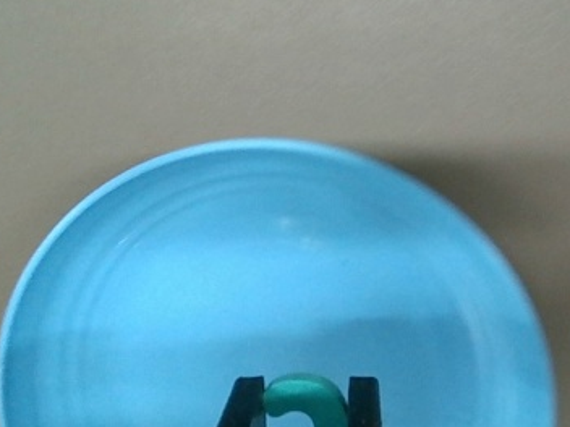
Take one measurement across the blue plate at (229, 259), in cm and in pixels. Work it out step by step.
True span ≈ 18.0 cm
Edge pixels: (7, 314), (530, 306)
Span in pixels = √((530 − 7)² + (314 − 306)²) = 523 px
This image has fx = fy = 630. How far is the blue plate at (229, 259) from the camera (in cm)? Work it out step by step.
Distance = focal length × true span ÷ span in pixels = 630 × 18.0 ÷ 523 = 21.7 cm
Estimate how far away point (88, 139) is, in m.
0.23
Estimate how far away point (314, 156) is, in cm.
20.7
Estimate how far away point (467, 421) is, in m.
0.23
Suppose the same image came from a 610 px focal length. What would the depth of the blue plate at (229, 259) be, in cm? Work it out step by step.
Distance = focal length × true span ÷ span in pixels = 610 × 18.0 ÷ 523 = 21.0 cm
